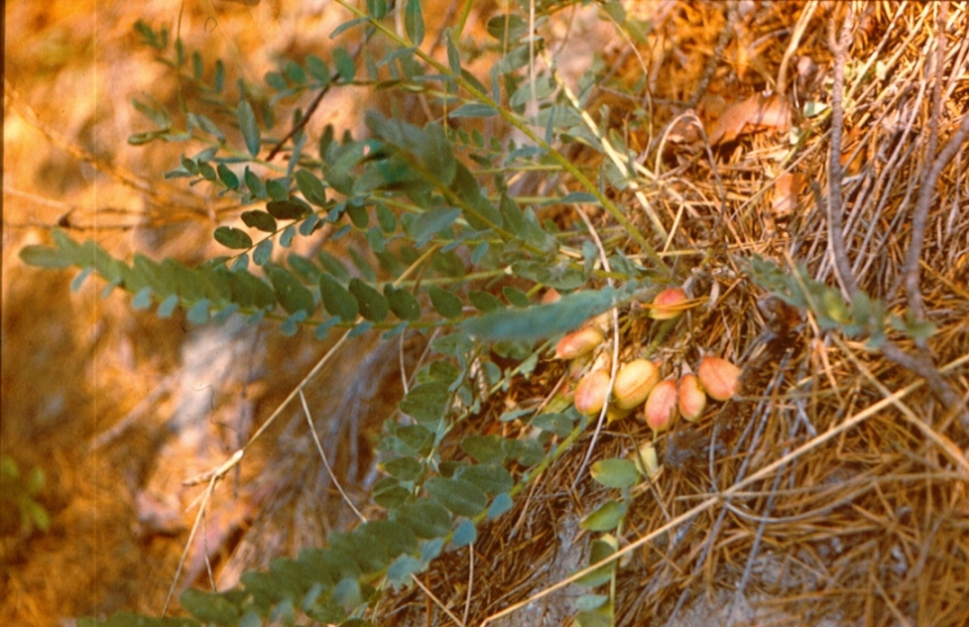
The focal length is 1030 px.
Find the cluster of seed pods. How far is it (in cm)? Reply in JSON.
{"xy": [649, 377], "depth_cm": 39.1}
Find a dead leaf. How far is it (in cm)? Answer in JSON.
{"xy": [751, 118], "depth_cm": 45.5}
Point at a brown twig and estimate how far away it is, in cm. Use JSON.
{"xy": [835, 163], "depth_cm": 38.1}
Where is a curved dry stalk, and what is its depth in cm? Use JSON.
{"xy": [615, 353], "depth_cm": 39.0}
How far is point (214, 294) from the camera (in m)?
0.363
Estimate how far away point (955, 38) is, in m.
0.408
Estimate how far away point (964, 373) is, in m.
0.348
